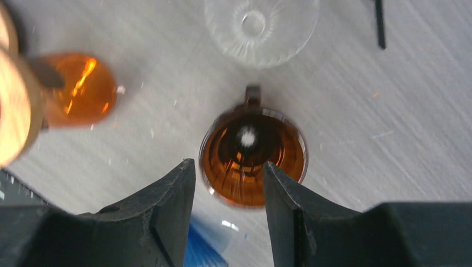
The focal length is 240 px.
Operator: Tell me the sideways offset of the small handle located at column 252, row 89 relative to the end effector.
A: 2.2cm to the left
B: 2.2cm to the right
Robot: B
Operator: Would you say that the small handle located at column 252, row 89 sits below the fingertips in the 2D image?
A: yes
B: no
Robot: B
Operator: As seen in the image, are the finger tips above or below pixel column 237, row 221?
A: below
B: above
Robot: B
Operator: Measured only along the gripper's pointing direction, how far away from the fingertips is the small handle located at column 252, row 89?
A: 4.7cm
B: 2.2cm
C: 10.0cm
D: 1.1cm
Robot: C
